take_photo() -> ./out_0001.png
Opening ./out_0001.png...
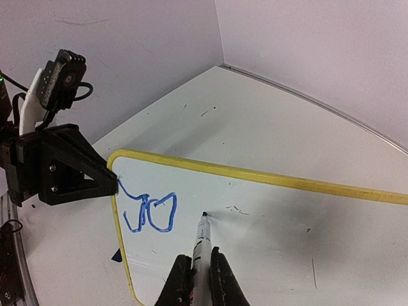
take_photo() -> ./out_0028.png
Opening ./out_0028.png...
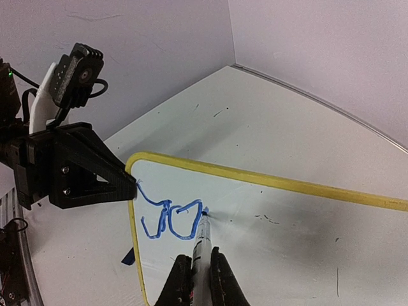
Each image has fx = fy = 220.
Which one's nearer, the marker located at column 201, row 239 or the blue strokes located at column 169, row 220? marker
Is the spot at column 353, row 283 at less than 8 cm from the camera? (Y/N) N
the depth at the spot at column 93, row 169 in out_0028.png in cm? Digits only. 16.2
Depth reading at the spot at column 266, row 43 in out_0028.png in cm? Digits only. 53.7
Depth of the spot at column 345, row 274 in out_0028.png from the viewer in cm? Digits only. 11.7
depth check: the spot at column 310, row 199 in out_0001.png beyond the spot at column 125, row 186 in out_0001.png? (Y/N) N
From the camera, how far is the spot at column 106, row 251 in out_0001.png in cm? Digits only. 31.7
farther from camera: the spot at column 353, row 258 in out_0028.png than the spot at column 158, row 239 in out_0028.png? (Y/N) N
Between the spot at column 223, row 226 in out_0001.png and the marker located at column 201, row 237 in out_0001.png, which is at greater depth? spot at column 223, row 226 in out_0001.png
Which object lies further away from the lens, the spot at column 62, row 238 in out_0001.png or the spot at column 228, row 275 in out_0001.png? spot at column 62, row 238 in out_0001.png
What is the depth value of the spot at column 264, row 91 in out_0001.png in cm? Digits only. 52.8
